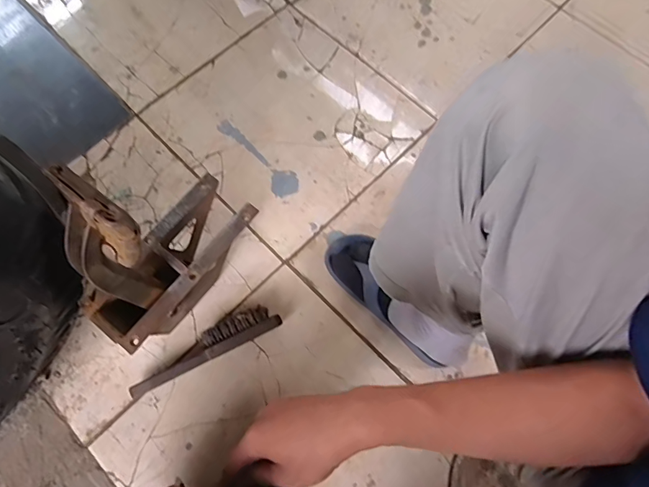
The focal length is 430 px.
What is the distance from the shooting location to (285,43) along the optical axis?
860mm

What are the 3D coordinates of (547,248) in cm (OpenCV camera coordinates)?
(16.0, 0.4, 32.4)

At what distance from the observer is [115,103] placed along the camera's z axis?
2.545 ft

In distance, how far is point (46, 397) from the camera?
2.035 ft

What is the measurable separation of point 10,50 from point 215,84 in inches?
16.29

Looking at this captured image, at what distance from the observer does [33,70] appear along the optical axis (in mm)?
745

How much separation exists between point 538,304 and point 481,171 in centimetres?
11.6

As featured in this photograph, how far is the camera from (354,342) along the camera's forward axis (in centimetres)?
68.3

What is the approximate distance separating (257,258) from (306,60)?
0.42 m

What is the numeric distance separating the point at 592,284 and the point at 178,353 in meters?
0.55

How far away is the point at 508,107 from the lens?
29.1 cm

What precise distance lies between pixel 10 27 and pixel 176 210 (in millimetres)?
616

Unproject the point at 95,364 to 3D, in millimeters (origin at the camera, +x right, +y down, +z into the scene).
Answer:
(-361, 191, 639)

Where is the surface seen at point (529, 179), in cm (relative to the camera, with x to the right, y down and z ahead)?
(13.7, -4.3, 30.1)

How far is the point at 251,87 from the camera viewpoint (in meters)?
0.83

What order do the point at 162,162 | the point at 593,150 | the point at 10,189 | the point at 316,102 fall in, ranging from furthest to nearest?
the point at 316,102
the point at 162,162
the point at 10,189
the point at 593,150

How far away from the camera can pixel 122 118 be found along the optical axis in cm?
77.7

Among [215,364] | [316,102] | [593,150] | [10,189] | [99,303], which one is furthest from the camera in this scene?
[316,102]

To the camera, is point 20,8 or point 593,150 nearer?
point 593,150

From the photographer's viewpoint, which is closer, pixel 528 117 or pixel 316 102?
pixel 528 117

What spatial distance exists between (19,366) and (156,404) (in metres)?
0.20

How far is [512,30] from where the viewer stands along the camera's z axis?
3.041ft

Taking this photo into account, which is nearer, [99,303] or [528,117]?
[528,117]
